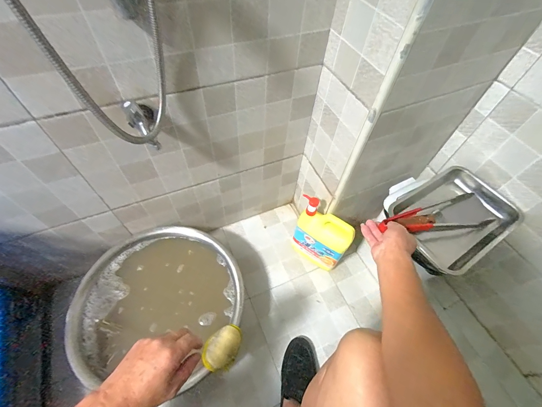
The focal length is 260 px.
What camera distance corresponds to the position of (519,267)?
29.36 inches

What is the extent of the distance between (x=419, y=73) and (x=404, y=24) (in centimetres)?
11.3

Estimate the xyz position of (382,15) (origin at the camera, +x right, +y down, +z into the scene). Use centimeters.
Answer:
(19.2, -32.4, 45.0)

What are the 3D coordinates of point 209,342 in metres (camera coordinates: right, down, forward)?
(-0.164, 0.373, 0.698)

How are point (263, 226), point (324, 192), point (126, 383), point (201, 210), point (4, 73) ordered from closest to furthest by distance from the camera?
point (126, 383) → point (4, 73) → point (324, 192) → point (201, 210) → point (263, 226)

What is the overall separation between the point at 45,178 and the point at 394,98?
2.535ft

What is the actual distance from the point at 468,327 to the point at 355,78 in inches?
38.00

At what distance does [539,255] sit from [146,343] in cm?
92.7

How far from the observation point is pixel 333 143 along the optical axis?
0.71 m

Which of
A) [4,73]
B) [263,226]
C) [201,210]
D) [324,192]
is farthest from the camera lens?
[263,226]

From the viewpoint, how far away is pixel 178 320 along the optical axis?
0.73m

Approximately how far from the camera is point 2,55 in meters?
0.45

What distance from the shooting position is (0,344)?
0.67 metres

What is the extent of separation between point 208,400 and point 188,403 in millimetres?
54

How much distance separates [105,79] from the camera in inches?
19.46

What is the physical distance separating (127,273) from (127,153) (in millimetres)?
389

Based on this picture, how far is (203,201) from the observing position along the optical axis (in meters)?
0.90

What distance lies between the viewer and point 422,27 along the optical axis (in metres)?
0.41

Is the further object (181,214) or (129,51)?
(181,214)

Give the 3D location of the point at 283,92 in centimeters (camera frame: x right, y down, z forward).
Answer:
(3.1, -28.5, 66.7)

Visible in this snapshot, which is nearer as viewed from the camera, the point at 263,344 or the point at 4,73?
the point at 4,73

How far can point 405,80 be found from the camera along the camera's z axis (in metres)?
0.49

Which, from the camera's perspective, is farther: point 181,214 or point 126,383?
point 181,214
